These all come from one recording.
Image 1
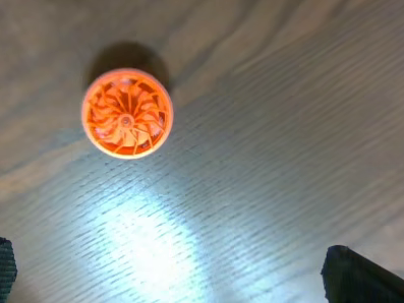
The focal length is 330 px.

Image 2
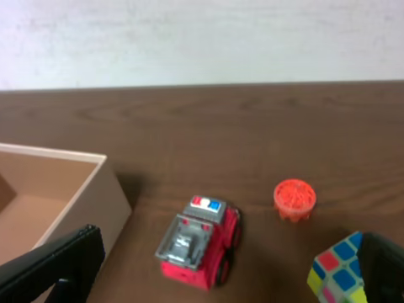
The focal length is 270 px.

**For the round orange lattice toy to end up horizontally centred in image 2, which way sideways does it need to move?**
left

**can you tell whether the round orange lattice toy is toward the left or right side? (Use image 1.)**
left

